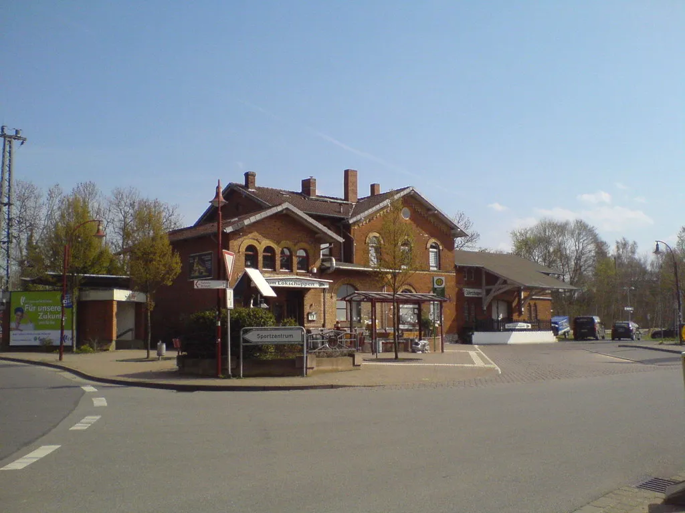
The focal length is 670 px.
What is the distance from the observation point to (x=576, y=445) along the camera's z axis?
8734 mm

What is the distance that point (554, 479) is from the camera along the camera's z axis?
6953 mm

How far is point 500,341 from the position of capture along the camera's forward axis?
1763 inches

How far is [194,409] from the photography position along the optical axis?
41.9ft

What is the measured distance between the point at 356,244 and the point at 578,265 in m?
46.8

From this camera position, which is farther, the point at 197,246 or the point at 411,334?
the point at 411,334

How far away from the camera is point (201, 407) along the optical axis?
1309cm

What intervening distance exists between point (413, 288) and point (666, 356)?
642 inches

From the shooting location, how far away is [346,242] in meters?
40.4

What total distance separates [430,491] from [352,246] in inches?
1324

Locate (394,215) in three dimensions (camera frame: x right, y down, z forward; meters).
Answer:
(2.02, -1.60, 26.11)

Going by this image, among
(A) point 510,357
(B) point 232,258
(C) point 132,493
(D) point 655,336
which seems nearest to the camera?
(C) point 132,493

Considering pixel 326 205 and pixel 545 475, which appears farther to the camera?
pixel 326 205

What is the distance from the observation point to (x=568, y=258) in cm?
7888

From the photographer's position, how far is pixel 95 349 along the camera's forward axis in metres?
30.8

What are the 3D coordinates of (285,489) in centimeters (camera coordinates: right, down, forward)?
(-55, 227, 652)

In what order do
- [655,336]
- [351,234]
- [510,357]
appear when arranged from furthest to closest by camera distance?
[655,336], [351,234], [510,357]

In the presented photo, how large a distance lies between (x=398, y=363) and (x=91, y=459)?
53.8 feet

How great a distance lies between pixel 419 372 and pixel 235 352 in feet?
18.4

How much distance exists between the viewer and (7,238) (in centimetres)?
4444

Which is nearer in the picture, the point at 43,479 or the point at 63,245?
the point at 43,479

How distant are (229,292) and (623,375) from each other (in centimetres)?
1183

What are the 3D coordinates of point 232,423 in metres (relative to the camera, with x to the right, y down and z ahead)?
(-1.80, 2.73, 10.96)
